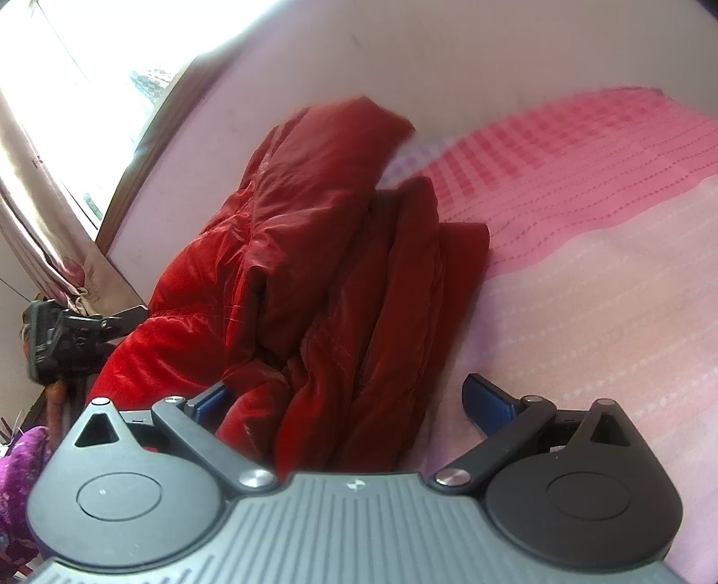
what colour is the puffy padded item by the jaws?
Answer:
It's red.
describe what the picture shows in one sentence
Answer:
A gripper's two jaws are in front of a bunched-up red padded garment on a pink and cream bedspread, with a curtained window and another gripper-like device at the left.
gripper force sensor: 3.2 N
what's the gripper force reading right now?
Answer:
3.2 N
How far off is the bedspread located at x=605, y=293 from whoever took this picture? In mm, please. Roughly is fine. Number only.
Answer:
114
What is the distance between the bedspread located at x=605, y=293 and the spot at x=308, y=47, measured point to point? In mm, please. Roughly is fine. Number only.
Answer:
441
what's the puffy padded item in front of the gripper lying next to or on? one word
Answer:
Bedspread
